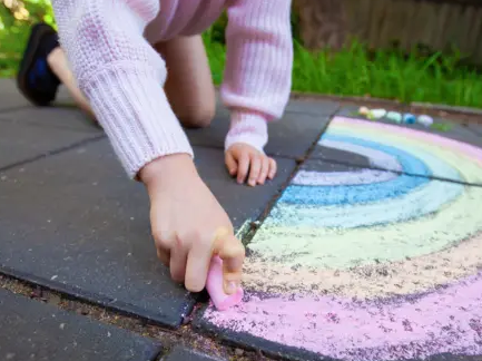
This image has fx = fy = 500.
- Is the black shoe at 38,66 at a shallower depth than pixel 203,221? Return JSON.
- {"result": false}
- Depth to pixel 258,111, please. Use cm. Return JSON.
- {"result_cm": 72.4}
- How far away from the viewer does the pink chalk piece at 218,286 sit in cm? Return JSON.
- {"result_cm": 38.4}
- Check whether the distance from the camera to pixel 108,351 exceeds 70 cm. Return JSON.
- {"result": false}
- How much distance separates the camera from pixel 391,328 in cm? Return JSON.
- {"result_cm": 37.3}
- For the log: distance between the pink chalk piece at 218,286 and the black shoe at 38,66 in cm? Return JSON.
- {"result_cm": 82.0}
